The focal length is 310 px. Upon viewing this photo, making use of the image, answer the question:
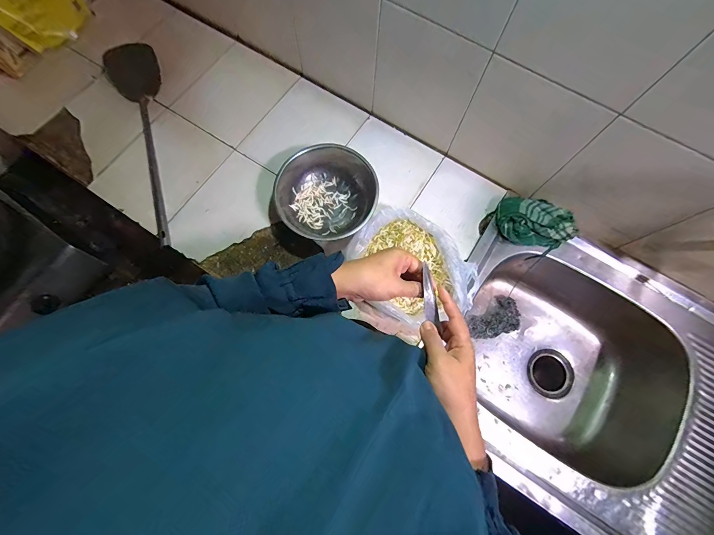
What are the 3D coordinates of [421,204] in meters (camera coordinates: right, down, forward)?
(0.137, -0.133, 0.646)

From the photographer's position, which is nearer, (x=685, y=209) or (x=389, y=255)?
(x=389, y=255)

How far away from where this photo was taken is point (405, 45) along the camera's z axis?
0.526m

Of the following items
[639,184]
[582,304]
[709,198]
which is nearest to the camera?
[709,198]

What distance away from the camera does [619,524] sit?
49.7cm

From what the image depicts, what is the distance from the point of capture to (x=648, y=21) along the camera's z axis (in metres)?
0.465

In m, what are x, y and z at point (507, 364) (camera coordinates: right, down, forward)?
(0.356, 0.229, 0.723)

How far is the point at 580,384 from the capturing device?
2.320 ft

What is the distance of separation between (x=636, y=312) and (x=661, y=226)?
24.8 cm

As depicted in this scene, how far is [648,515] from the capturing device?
0.507 metres

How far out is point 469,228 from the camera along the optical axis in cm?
63.1

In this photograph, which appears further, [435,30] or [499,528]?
[435,30]

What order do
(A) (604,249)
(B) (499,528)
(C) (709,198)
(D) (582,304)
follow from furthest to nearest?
(D) (582,304) > (A) (604,249) > (C) (709,198) > (B) (499,528)

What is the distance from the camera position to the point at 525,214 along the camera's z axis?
1.955 ft

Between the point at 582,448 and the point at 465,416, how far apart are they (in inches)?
22.58

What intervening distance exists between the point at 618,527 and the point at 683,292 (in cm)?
44.2

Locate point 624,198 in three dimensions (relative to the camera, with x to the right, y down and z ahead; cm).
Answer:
(47.3, -12.2, 54.0)

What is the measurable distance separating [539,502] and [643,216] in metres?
0.527

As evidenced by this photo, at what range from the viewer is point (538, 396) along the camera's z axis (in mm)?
716

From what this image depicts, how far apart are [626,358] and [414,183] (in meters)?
0.612

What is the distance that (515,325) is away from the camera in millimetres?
710

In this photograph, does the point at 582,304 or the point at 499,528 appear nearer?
the point at 499,528

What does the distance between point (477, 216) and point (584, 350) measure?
0.431m
